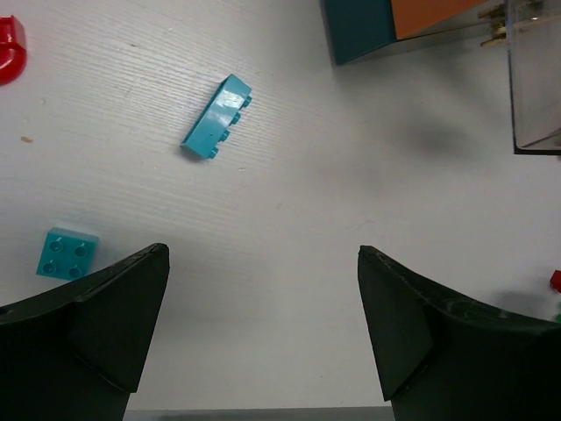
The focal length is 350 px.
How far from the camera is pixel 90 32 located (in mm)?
244

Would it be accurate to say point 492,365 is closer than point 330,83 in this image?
Yes

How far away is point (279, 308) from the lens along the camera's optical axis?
1.095ft

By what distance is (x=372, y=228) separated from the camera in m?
0.359

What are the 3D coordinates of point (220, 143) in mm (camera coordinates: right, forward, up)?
(-45, 289, 59)

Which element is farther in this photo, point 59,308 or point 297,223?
point 297,223

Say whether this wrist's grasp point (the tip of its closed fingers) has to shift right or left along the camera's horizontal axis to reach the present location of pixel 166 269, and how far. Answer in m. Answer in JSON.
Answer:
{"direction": "left", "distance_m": 0.042}

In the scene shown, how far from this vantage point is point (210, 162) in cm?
28.9

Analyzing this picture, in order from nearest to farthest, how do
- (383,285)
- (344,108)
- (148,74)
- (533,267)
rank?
(383,285) → (148,74) → (344,108) → (533,267)

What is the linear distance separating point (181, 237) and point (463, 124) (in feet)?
1.076

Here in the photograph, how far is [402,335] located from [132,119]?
9.62 inches

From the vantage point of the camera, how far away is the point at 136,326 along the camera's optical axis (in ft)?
0.379

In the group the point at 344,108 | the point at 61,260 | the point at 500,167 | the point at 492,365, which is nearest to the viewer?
the point at 492,365

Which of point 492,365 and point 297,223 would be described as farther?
point 297,223

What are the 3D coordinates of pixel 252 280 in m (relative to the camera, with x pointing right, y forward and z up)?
(-0.020, 0.318, -0.061)

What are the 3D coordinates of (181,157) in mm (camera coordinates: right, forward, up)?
(-76, 279, 46)

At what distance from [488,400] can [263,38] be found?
0.966ft

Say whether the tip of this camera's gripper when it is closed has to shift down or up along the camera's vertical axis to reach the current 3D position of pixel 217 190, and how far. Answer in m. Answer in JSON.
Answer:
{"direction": "up", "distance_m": 0.036}

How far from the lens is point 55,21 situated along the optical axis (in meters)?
0.235

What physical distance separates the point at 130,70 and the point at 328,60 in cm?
17.0

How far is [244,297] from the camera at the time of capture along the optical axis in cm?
31.9

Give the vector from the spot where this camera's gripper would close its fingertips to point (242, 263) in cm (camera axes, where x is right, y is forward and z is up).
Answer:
(-2.3, 16.3, -2.8)

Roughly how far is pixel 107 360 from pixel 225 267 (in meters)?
0.212

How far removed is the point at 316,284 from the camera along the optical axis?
345mm

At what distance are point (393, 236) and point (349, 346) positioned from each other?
0.420 feet

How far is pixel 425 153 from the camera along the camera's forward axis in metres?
0.370

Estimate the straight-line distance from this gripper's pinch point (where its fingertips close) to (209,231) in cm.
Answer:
15.6
